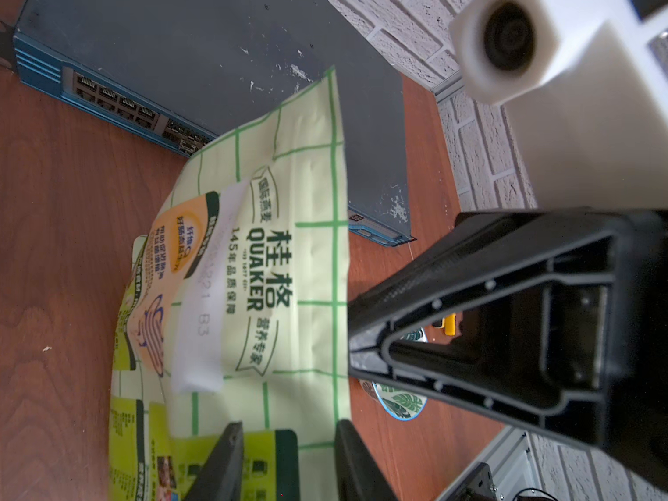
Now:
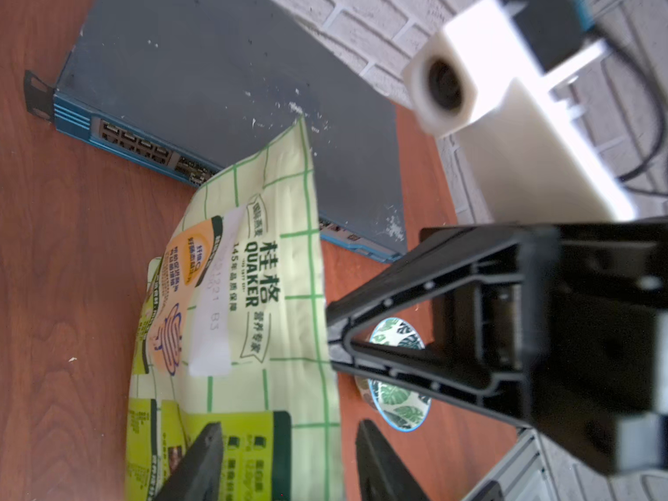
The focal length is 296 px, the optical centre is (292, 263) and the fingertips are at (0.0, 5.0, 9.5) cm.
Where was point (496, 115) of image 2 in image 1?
[567, 76]
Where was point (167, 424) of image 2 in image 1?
[155, 430]
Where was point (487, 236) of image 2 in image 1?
[569, 226]
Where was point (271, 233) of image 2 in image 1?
[284, 219]
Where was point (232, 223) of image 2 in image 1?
[231, 202]
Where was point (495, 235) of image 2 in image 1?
[579, 225]
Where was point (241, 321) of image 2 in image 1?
[240, 327]
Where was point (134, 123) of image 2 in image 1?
[114, 77]
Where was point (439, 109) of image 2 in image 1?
[494, 70]
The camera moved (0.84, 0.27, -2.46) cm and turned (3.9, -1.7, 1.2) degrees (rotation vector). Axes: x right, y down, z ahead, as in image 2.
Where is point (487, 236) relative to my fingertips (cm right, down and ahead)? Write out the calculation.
Same point in image 1: (569, 226)
Lens distortion: small
Corrected for the turn = (569, 226) rotated by (-3.9, 1.7, -1.2) degrees = (583, 240)
Parallax in x = 583 - 487 = 96 px
Pixels from centre = 583 - 292 = 291 px
Depth = (focal length * move right - pixels from centre * move ahead) / parallax = (296 * 0.84 - 291 * (-2.46)) / 96 = (248.64 - (-715.86)) / 96 = 964.5 / 96 = 10.0 cm
Right of the camera = (x - centre x) * depth / focal length = (487 - 292) * 10.0 / 296 = 6.6 cm
Down from the camera = (y - centre y) * depth / focal length = (236 - 263) * 10.0 / 296 = -0.9 cm
Offset = (right, down, depth) - fingertips = (6.6, -0.9, 10.0) - (0.0, 5.0, 9.5) = (6.6, -5.9, 0.5) cm
Would the fingertips close on that exact spot? no
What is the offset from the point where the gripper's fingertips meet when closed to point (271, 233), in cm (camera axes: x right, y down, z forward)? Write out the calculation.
Same point in image 1: (284, 219)
Lens distortion: small
Corrected for the turn = (284, 219) rotated by (-3.9, 1.7, -1.2) degrees = (292, 240)
Parallax in x = 292 - 271 = 21 px
Pixels from centre = 292 - 292 = 0 px
Depth = (focal length * move right - pixels from centre * move ahead) / parallax = (296 * 0.84 - 0 * (-2.46)) / 21 = (248.64 - 0) / 21 = 248.64 / 21 = 11.8 cm
Right of the camera = (x - centre x) * depth / focal length = (271 - 292) * 11.8 / 296 = -0.8 cm
Down from the camera = (y - centre y) * depth / focal length = (233 - 263) * 11.8 / 296 = -1.2 cm
Offset = (right, down, depth) - fingertips = (-0.8, -1.2, 11.8) - (0.0, 5.0, 9.5) = (-0.8, -6.2, 2.3) cm
Would the fingertips close on that exact spot? no
